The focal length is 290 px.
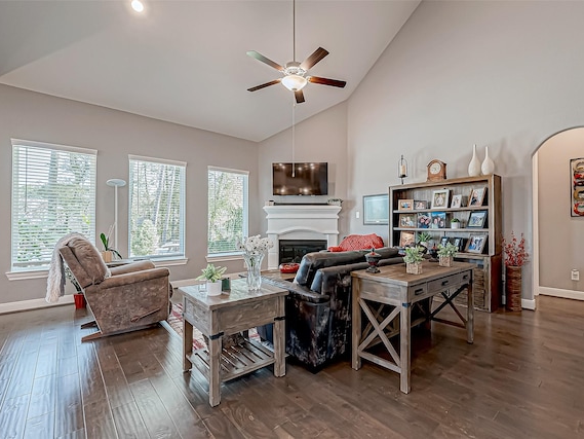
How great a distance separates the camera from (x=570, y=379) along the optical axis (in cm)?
221

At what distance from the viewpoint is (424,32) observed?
196 inches

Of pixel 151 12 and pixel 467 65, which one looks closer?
pixel 151 12

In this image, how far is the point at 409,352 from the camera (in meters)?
2.09

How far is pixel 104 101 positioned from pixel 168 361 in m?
4.08

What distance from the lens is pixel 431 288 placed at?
236cm

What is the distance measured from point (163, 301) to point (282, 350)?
185cm

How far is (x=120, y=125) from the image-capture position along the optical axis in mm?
4805

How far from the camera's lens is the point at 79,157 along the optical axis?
4449 mm

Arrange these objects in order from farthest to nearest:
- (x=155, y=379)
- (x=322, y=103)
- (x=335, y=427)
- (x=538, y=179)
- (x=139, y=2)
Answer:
(x=322, y=103)
(x=538, y=179)
(x=139, y=2)
(x=155, y=379)
(x=335, y=427)

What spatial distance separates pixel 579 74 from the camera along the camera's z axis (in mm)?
3535

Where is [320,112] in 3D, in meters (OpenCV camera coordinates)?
(0.63, -2.34, 6.31)

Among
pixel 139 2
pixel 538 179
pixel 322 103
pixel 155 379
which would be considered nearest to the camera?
pixel 155 379

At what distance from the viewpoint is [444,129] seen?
473 cm

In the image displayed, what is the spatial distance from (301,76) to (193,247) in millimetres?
3816

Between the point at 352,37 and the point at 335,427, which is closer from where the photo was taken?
the point at 335,427

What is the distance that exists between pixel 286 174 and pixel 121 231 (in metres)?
3.26

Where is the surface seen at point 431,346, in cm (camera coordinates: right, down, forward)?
(137, 125, 280)

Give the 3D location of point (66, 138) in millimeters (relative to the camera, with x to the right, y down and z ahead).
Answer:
(-3368, -1209, 4321)

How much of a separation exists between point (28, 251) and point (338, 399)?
4.58 m

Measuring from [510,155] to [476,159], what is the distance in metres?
0.42

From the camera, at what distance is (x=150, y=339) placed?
3084mm

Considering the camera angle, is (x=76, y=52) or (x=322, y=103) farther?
(x=322, y=103)
